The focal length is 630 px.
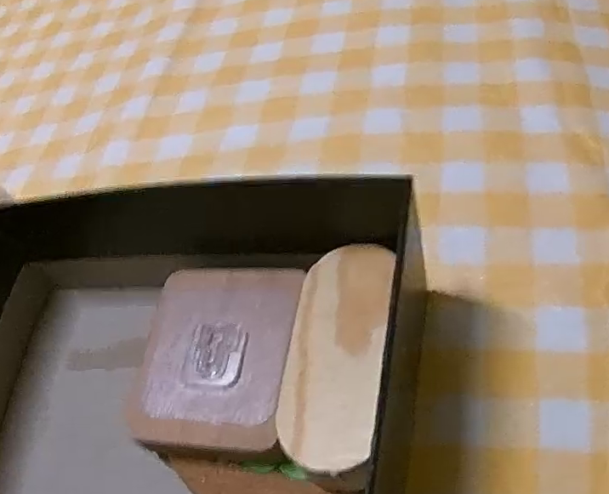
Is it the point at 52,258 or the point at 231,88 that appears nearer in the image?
the point at 52,258

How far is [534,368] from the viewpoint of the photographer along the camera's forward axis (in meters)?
0.232

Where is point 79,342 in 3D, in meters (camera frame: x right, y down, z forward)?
(-0.110, 0.042, 0.297)

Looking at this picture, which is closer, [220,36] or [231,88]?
[231,88]

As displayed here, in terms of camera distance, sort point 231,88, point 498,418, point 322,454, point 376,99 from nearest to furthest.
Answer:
1. point 322,454
2. point 498,418
3. point 376,99
4. point 231,88

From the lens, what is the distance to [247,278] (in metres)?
0.257

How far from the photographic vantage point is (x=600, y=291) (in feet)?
0.798

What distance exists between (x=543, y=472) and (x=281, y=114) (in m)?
0.232

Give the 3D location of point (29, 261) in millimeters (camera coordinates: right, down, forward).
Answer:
(-140, 1, 306)

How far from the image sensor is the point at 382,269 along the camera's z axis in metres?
0.235

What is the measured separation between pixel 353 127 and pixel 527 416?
175 millimetres

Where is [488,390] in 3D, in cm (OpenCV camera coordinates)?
(7.0, 5.3, 23.2)

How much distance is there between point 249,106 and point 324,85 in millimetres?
44

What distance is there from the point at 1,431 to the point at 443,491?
21.4 centimetres

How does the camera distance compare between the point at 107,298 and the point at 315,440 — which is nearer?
the point at 315,440

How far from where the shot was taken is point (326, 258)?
0.245m

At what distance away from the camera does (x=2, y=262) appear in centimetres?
29.4

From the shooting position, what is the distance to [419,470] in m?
0.220

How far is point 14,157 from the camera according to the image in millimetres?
411

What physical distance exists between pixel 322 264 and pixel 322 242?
0.039 ft

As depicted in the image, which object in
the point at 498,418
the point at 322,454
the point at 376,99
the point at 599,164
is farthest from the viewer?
the point at 376,99

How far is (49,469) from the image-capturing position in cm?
26.1

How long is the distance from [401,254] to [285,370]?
0.066m
